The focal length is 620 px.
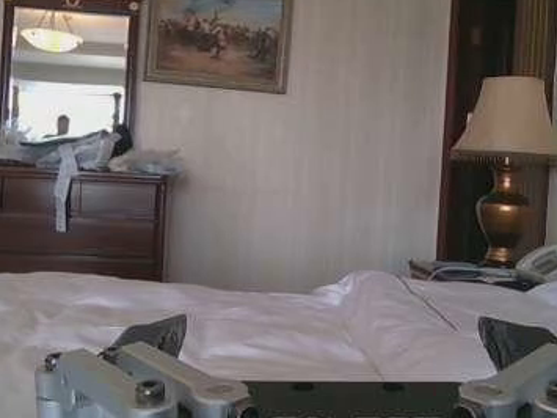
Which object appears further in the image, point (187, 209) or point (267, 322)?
point (187, 209)

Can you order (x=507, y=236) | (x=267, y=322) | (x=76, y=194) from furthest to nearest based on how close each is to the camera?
(x=76, y=194)
(x=507, y=236)
(x=267, y=322)

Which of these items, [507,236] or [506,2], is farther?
[506,2]

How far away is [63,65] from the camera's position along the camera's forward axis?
3386 mm

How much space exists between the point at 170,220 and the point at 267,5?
1.364 metres

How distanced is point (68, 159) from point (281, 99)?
126.0 centimetres

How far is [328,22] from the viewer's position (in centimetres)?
358.4

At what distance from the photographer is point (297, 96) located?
3.589 meters

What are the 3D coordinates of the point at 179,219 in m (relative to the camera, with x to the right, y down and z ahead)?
(-0.563, 0.056, 3.551)

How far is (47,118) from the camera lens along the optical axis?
3390mm

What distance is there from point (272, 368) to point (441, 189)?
295.0cm

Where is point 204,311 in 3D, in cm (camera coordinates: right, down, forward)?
(-15.7, 21.9, 133.1)

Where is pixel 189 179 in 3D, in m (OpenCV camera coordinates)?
(-0.510, -0.169, 3.546)

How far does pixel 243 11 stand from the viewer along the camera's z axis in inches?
138.51

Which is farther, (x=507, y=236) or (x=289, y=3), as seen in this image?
(x=289, y=3)

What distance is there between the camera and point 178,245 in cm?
355.7

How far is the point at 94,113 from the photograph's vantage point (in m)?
3.419

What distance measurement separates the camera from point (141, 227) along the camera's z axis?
3047mm

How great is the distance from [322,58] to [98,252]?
167.3 centimetres

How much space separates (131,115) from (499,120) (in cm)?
204.6

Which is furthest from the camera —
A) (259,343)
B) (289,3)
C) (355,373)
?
(289,3)

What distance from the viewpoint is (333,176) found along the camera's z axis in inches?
143.27

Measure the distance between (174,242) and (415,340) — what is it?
273.6 centimetres
